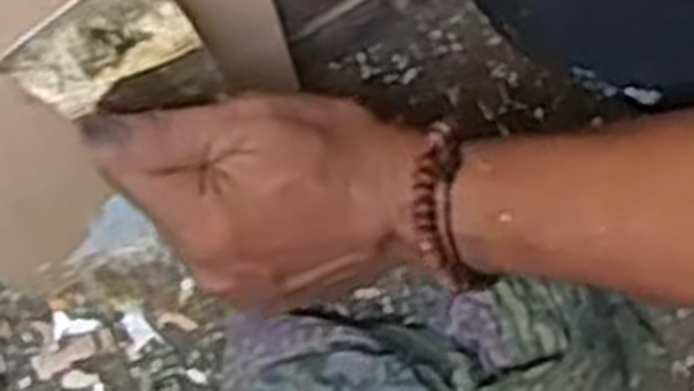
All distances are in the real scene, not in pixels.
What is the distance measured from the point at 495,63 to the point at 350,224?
209 mm

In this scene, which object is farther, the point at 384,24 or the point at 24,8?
the point at 384,24

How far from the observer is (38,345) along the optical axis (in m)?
0.644

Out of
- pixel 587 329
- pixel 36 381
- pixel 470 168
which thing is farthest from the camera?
pixel 36 381

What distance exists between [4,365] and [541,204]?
1.037 ft

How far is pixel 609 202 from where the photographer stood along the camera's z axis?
1.408 feet

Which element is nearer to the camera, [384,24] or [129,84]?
[129,84]

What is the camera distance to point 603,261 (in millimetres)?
438

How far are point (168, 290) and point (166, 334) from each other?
2.2cm

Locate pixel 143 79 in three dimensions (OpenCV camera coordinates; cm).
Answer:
(-7.2, -4.1, 46.9)

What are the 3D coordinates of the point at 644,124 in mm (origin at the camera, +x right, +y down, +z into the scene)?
(100, -24, 433)

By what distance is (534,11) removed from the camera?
0.481 meters

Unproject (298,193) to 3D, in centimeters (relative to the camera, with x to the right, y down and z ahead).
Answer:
(-1.8, -0.1, 47.6)

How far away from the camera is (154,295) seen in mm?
648

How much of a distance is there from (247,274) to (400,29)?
0.227m

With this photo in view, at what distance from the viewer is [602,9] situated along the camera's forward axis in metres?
0.466

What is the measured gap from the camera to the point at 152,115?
1.548 ft

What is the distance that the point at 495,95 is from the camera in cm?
66.0

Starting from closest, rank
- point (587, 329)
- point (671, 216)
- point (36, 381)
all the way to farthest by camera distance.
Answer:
point (671, 216) → point (587, 329) → point (36, 381)

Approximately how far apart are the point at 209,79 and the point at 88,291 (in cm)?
20.8

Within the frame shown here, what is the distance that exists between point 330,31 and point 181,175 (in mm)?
180

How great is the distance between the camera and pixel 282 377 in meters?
0.595

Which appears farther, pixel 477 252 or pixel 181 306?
pixel 181 306
